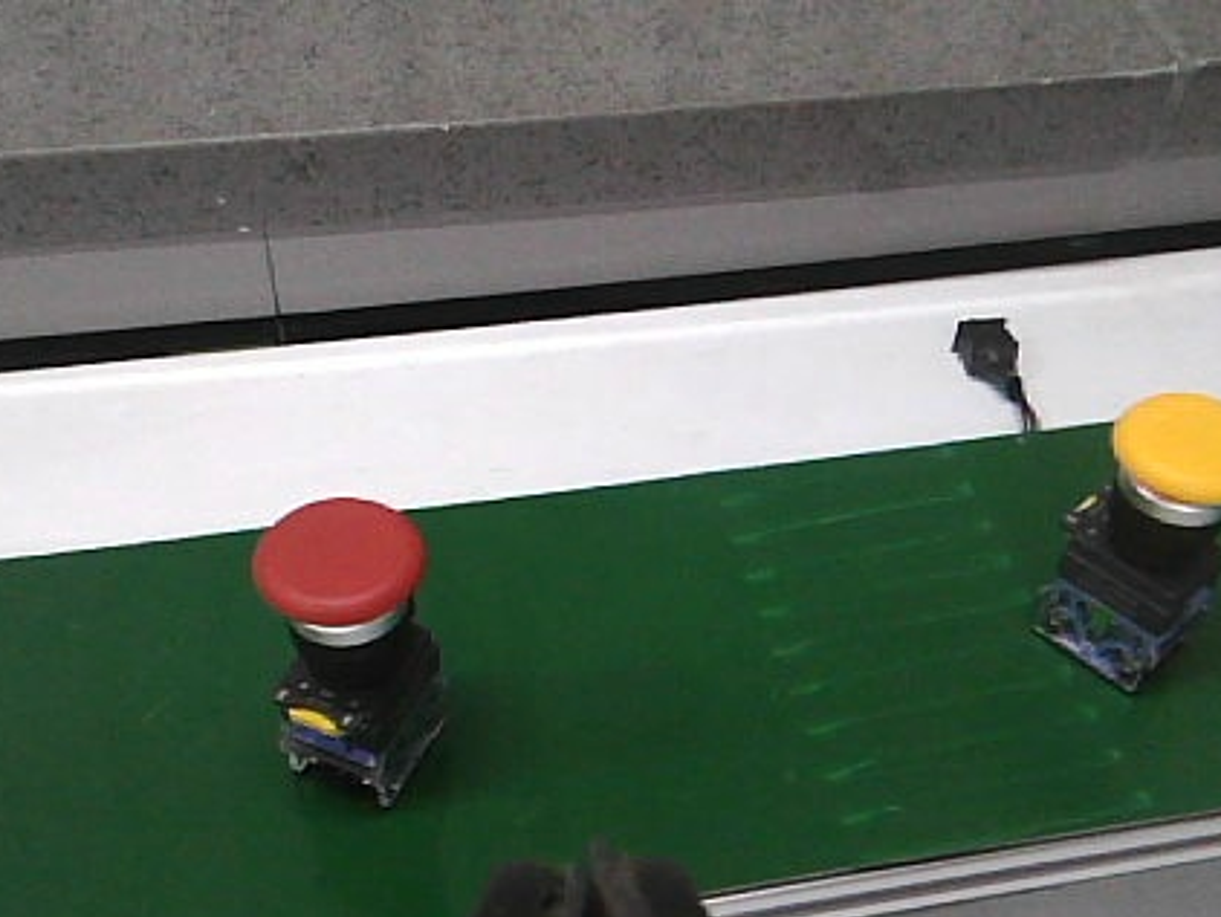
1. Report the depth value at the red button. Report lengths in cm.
about 31.4 cm
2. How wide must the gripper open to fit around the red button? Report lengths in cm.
about 3.7 cm
